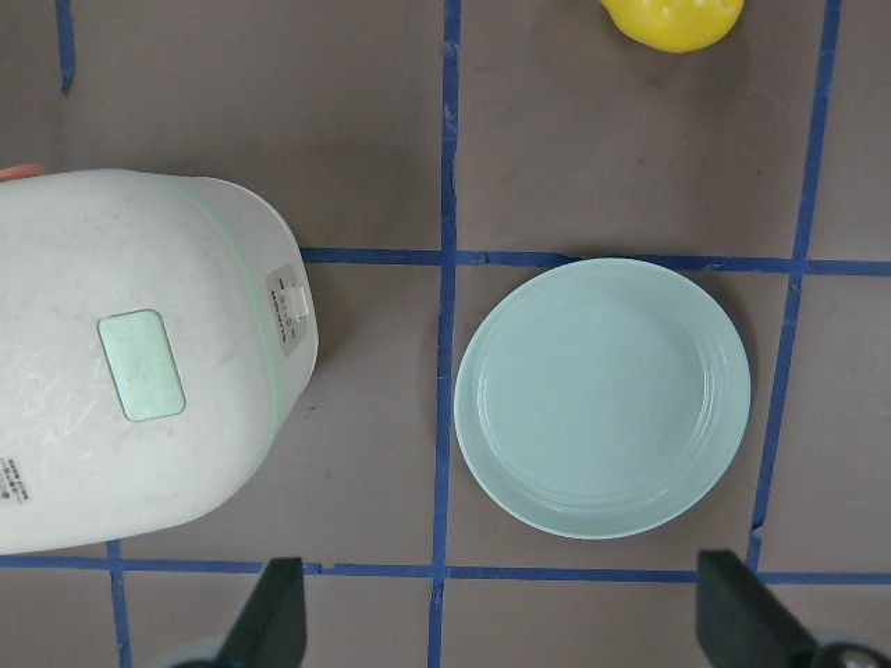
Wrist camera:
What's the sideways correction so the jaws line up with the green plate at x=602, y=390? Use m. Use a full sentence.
The lateral shift required before the jaws line up with the green plate at x=602, y=390 is 0.095 m to the right.

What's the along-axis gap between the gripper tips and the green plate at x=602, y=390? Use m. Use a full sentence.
The gripper's remaining advance to be level with the green plate at x=602, y=390 is 0.295 m.

